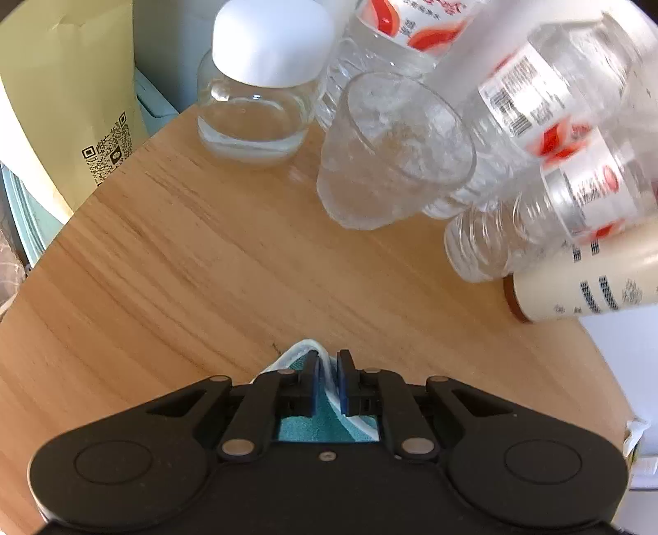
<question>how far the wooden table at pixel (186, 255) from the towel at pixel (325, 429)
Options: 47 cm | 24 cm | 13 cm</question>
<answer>13 cm</answer>
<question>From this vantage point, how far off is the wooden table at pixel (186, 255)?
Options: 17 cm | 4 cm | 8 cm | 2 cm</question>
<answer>17 cm</answer>
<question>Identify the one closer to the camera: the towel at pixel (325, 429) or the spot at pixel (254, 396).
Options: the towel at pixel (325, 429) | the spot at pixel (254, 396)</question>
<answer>the spot at pixel (254, 396)</answer>
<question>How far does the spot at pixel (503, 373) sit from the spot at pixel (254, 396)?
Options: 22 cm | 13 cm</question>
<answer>22 cm</answer>
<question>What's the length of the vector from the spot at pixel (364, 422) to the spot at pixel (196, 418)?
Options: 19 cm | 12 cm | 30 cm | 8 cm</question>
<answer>12 cm</answer>
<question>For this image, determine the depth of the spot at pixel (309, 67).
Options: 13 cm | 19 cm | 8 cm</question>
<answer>13 cm</answer>
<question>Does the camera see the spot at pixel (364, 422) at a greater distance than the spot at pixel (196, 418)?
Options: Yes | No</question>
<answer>Yes</answer>
